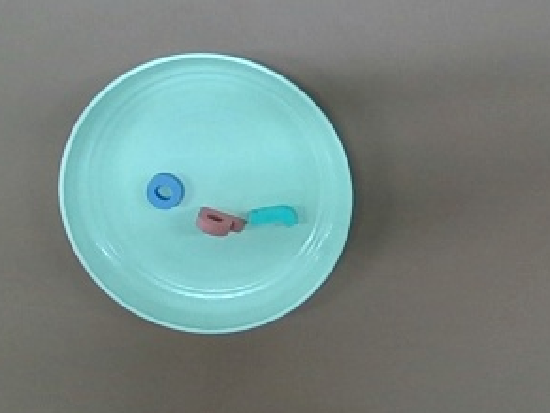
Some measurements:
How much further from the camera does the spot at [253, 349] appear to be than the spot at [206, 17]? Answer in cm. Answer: 7.4 cm.
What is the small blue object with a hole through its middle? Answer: A blue ring
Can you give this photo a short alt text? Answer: A round plate holding three small colorful pieces sits on a plain grayish-brown surface.
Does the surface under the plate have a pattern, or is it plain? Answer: Plain, with no pattern
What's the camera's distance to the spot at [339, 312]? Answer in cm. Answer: 54.7 cm.
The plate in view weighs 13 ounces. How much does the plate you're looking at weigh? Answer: The plate weighs 13 ounces.
